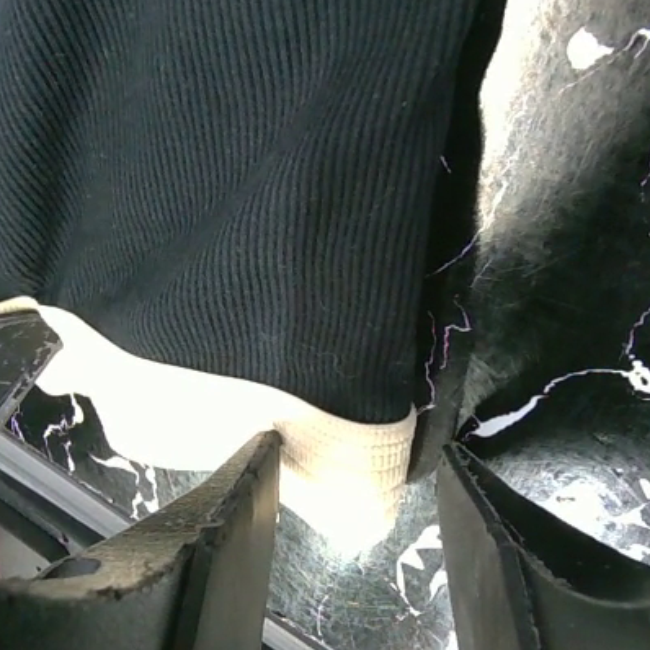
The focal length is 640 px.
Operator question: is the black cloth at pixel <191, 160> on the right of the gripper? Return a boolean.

False

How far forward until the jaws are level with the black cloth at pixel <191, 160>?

1.6 in

